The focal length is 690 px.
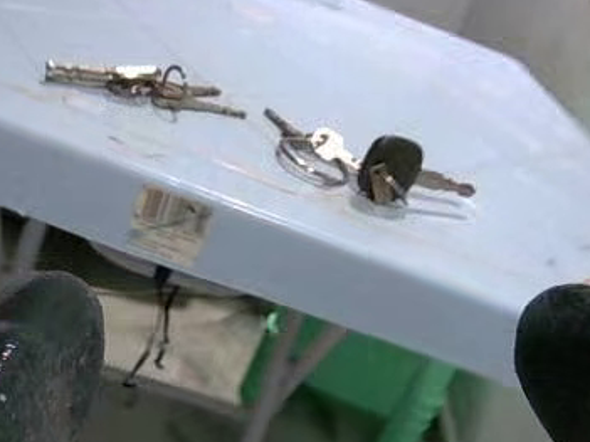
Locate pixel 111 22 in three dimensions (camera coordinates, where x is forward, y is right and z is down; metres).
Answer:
(0.455, -0.121, -0.131)

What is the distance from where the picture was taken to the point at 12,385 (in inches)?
2.67

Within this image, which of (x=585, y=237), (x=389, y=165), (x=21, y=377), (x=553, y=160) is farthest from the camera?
(x=553, y=160)

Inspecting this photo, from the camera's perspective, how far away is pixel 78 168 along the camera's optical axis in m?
0.284

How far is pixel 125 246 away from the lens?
293 millimetres

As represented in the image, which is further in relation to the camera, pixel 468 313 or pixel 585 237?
pixel 585 237

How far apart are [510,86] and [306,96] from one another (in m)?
0.430

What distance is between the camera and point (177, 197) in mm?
290

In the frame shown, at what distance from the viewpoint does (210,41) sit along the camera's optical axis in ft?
1.651

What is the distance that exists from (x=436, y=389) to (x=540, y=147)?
629 millimetres

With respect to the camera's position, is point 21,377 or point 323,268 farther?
point 323,268

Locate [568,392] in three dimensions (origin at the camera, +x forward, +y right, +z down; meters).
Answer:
(0.091, 0.036, 0.023)

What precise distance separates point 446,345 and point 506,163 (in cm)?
24.7

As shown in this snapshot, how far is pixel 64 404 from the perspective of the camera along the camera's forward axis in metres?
0.083

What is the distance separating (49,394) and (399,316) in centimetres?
24.8

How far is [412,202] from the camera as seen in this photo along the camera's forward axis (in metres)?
0.378

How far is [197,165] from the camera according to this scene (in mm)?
316

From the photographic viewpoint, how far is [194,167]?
12.32 inches

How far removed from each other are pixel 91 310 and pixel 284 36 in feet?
1.785

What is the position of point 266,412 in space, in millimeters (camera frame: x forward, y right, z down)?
(813, -34, 230)

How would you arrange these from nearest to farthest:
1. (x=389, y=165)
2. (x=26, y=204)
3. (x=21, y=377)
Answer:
(x=21, y=377), (x=26, y=204), (x=389, y=165)

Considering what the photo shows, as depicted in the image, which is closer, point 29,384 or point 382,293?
point 29,384

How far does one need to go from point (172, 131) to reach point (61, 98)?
5.4 centimetres
